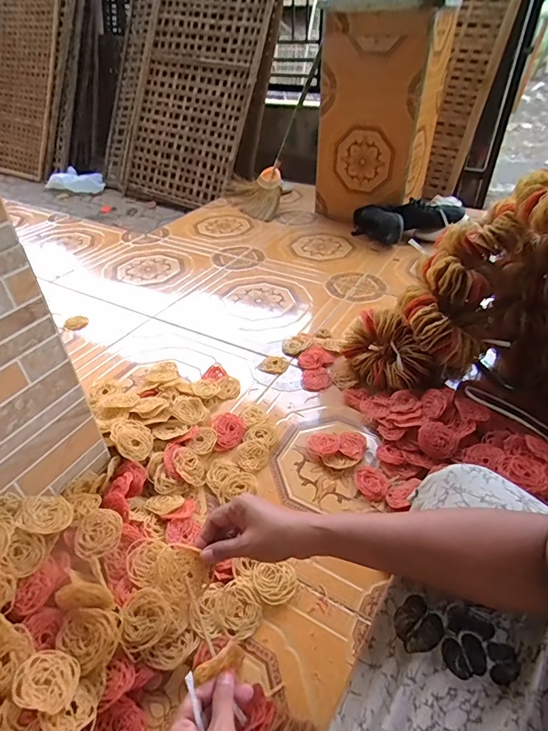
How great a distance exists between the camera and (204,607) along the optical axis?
0.527m

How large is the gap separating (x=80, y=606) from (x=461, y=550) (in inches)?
16.18

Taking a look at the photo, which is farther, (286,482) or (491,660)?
(286,482)

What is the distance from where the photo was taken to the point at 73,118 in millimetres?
2349

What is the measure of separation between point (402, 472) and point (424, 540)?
0.939ft

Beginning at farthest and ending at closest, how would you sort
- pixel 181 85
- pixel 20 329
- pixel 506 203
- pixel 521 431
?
pixel 181 85 → pixel 506 203 → pixel 521 431 → pixel 20 329

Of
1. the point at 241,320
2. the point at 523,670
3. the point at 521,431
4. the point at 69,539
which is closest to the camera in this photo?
the point at 523,670

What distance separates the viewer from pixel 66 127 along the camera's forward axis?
2.326 metres

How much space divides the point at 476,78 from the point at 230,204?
3.261ft

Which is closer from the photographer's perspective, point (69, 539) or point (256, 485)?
point (69, 539)

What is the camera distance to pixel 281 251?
139.9 cm

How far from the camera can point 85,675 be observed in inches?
17.47

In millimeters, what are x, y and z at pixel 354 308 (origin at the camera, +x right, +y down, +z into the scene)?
(207, -146, 1080)

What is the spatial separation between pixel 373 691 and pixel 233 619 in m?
0.200

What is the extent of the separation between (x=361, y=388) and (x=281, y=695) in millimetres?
518

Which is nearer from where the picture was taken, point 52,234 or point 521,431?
point 521,431

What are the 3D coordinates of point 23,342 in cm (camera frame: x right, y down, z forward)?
(-28.6, -2.7, 48.0)

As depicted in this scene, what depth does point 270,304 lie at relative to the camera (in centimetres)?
112.9

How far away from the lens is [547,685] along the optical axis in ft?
1.185

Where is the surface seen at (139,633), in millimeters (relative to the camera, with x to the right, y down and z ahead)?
(-156, 311, 489)

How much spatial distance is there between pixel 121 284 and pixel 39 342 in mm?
809

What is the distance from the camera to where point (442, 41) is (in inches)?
47.22

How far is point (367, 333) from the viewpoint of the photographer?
0.854 meters
